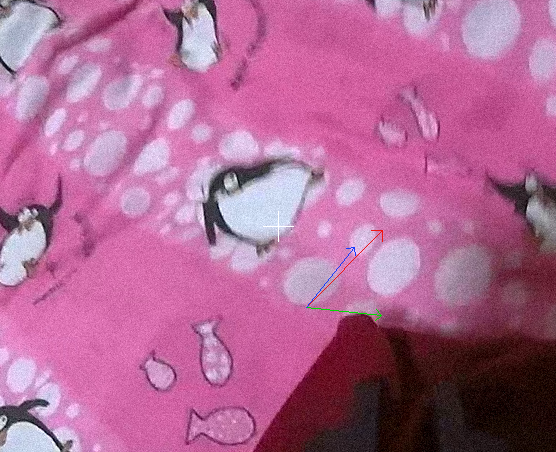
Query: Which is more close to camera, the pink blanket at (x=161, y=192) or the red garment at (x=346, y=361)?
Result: the red garment
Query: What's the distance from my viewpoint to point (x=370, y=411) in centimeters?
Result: 9.3 cm
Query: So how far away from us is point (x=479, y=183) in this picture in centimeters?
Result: 16.9 cm
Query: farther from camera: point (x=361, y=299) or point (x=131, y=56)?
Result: point (x=131, y=56)
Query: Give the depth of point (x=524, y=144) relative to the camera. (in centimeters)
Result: 14.9 cm
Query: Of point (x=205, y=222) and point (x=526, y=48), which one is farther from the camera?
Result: point (x=205, y=222)
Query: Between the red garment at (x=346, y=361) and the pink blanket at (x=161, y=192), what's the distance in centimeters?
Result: 12.1 cm
